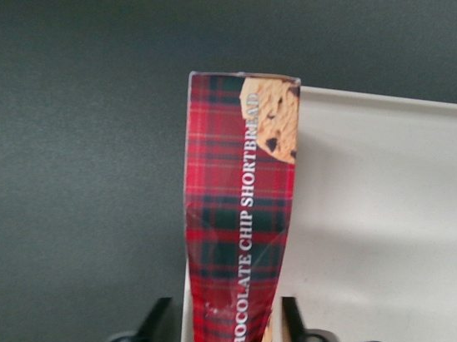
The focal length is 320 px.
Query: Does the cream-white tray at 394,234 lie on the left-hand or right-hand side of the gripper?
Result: right
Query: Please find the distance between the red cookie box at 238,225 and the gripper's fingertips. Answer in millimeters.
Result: 69 mm
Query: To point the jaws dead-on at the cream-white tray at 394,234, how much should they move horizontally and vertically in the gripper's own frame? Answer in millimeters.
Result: right 108 mm, then up 25 mm
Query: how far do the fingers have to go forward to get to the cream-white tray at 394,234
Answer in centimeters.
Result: 5.0 cm
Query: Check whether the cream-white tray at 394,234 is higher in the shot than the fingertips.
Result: yes
